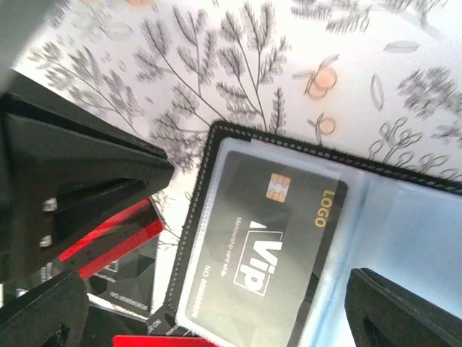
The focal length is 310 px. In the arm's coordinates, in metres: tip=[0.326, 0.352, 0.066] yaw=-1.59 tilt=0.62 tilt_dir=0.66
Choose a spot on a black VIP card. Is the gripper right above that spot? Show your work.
Black VIP card: pixel (278, 202)
Where the gripper would land: (262, 255)
Offset right in the image: about 0.008 m
Offset up in the image: about 0.023 m
Image right, in the arm's axes = (cos(yaw), sin(yaw)) = (cos(-1.59), sin(-1.59)) = (-0.019, -1.000)
Image up, in the arm's axes = (-sin(yaw), cos(yaw)) = (1.000, -0.019)
Move = offset right * image right + offset up * image up = 0.008 * (-0.019, -1.000) + 0.023 * (1.000, -0.019) = (0.023, -0.008) m
Target = tip + move = (0.326, 0.352) + (0.023, -0.008) = (0.349, 0.344) m
Length of the move = sqrt(0.023^2 + (-0.008)^2) = 0.024 m
Lined up (within 0.02 m)? 0.024 >= 0.02, so no
